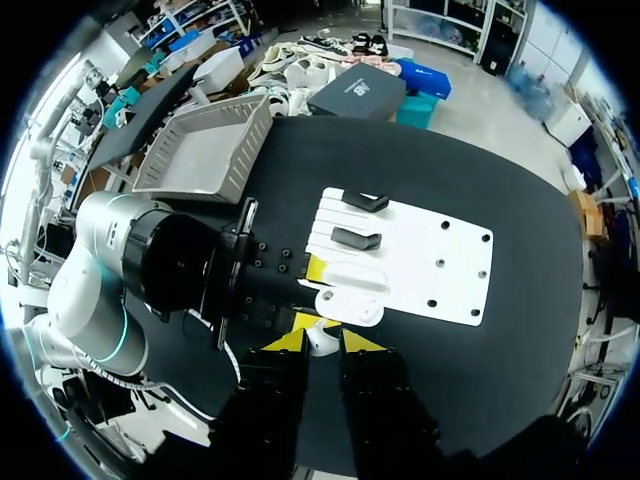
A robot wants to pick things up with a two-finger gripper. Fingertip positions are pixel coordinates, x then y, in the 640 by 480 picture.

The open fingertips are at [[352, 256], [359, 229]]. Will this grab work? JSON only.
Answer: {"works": true}

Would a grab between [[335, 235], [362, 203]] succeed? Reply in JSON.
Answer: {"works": false, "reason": "finger_hits_object"}

